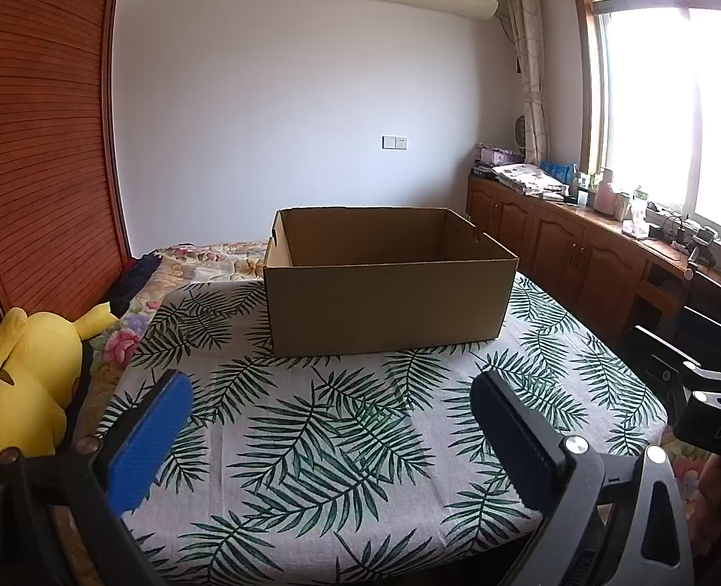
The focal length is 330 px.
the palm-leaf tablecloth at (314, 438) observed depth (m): 0.29
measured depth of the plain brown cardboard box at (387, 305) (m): 0.37
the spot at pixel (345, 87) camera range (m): 1.82
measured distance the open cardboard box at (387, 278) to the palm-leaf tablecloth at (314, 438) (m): 0.18
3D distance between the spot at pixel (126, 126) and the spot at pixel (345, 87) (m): 1.48
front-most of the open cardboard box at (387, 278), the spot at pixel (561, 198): open cardboard box at (387, 278)
